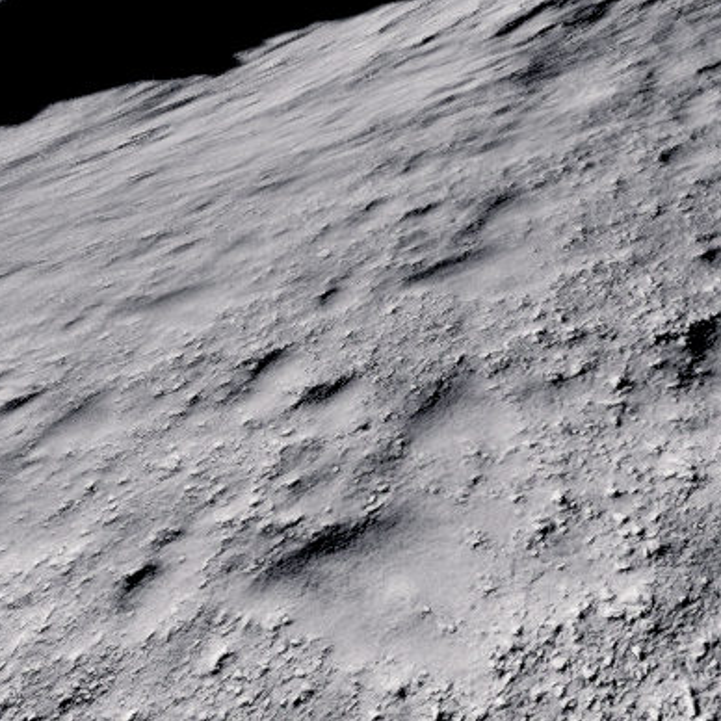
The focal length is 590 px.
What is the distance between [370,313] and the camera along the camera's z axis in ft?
22.1

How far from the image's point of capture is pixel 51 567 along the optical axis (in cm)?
459

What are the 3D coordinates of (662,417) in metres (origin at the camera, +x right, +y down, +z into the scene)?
(2.22, 0.43, 4.27)

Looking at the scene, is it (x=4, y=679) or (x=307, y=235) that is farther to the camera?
(x=307, y=235)

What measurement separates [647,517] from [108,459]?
15.5 ft

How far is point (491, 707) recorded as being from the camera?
110 inches

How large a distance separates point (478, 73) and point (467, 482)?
42.7 ft

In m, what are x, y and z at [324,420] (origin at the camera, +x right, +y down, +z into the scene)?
(-0.32, 0.57, 5.32)

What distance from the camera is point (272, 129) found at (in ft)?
53.5

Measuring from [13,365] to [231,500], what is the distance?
17.1 ft

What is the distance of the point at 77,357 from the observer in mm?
7921

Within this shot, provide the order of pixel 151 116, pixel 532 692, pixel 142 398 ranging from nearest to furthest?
pixel 532 692 < pixel 142 398 < pixel 151 116

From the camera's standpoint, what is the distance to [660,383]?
4.56 m

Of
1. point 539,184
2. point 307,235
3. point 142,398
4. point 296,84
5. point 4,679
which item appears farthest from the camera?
point 296,84

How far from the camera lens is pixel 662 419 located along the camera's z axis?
4253 mm

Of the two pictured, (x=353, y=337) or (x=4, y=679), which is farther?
(x=353, y=337)

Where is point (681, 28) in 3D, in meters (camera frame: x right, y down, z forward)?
(6.43, -6.51, 12.66)

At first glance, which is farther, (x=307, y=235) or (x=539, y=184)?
(x=307, y=235)

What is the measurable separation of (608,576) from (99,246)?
1123 cm

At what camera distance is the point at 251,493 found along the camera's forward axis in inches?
186

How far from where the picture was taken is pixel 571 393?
4753 mm

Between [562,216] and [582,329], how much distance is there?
2.55m

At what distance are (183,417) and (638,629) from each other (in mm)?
4532
